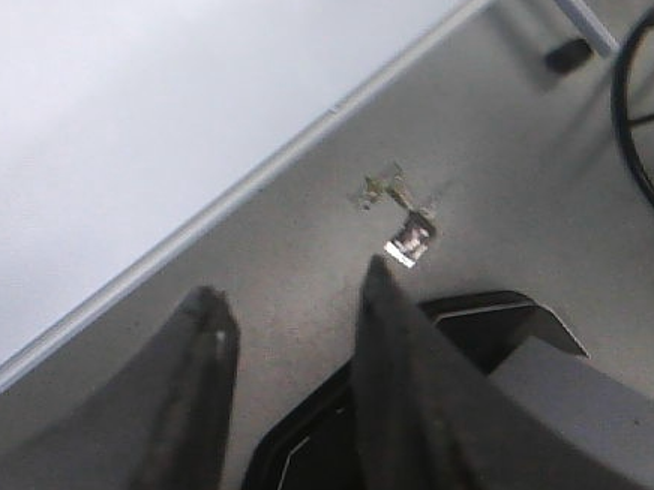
Does pixel (383, 120) appear deeper in the image than pixel (119, 36)? Yes or no? yes
Find the depth of pixel (615, 18). Use inches. Number only. 49.5
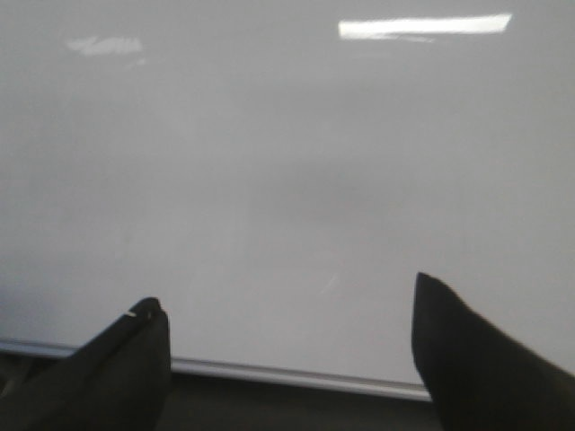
Does pixel (511, 195) appear deeper in the image than pixel (262, 265)? Yes or no? no
Find the depth of pixel (274, 222). Use inches. Number only. 15.8
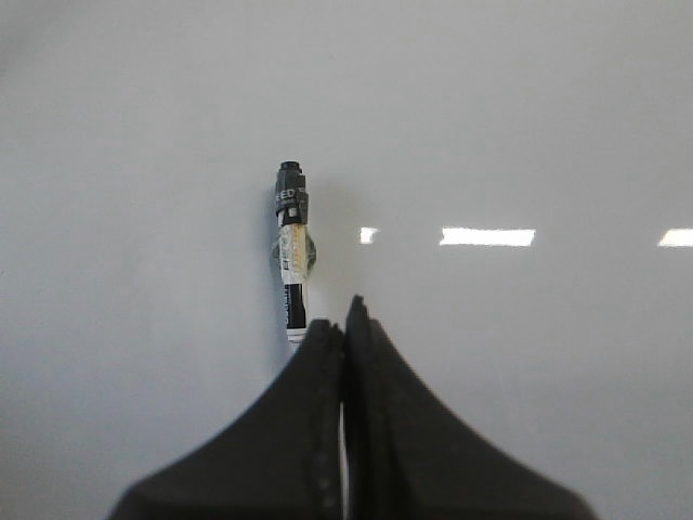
Find the depth of pixel (249, 67). Use inches. Number only. 14.8
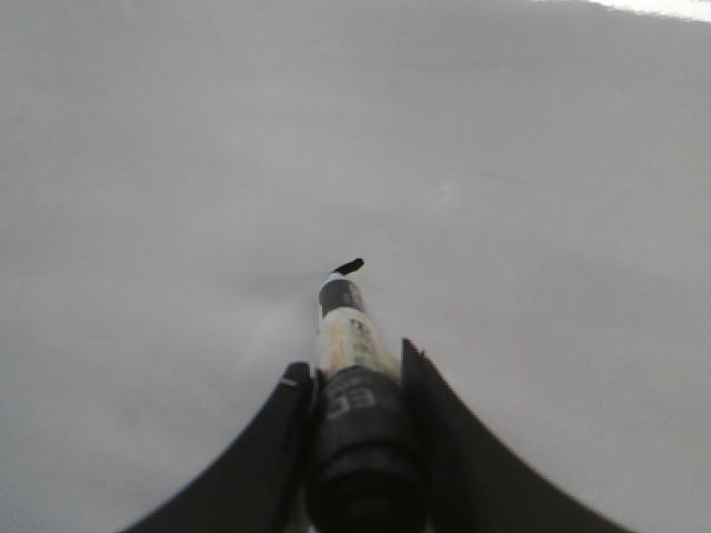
Find the depth of pixel (697, 172). Use inches. Number only. 6.3
